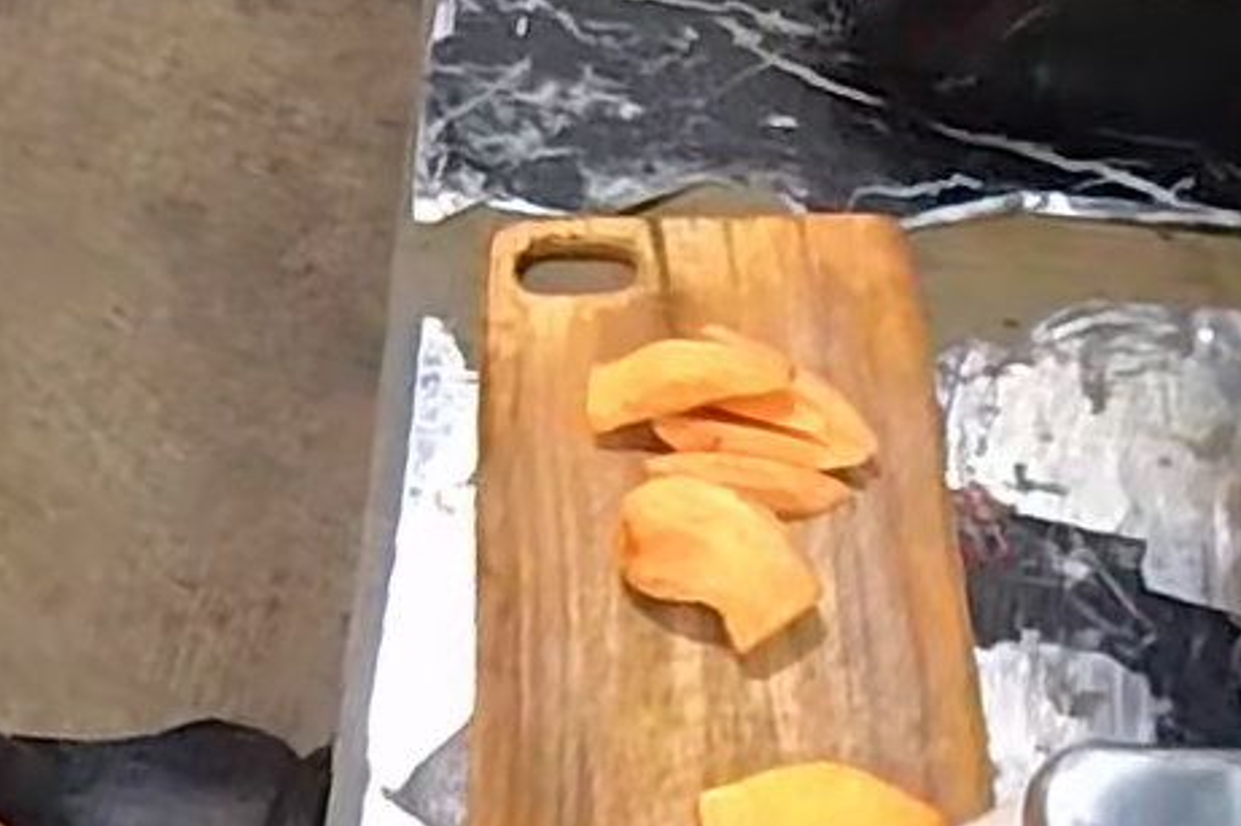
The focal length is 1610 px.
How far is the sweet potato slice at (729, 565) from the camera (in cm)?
57.7
